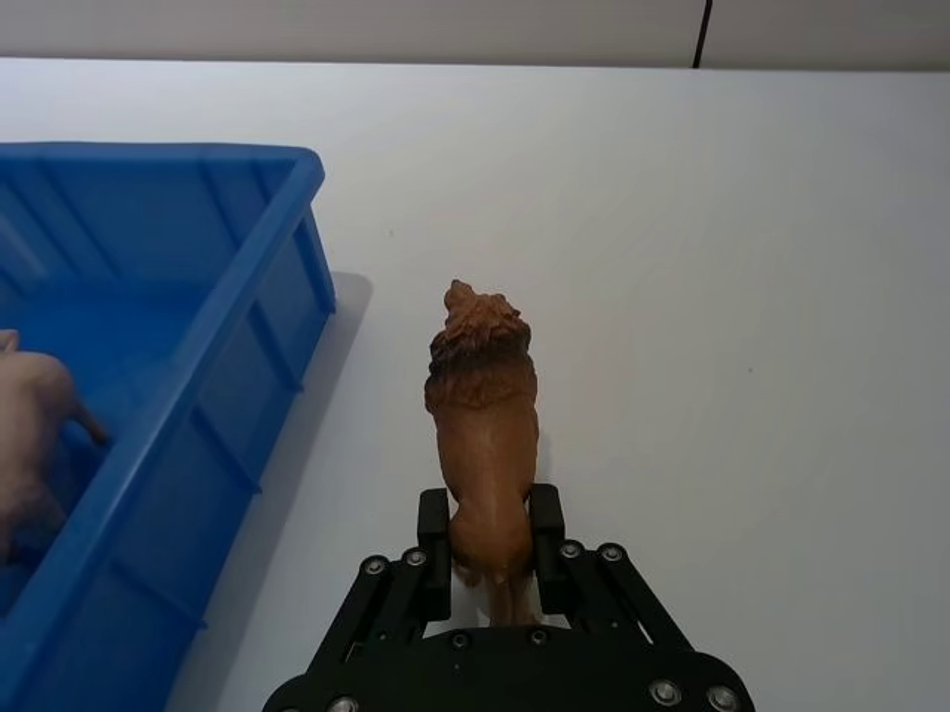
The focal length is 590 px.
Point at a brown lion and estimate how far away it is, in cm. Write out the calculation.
Position in the image: (481, 399)
Opposite edges: (481, 294), (481, 583)
Size in pixels = 583 - 294 = 289 px
True size ~ 8.0 cm
Depth = focal length * true size / size in pixels = 590 * 8.0 / 289 = 16.3 cm
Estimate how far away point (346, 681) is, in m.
0.10
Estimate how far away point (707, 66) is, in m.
0.42
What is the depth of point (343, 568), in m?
0.19
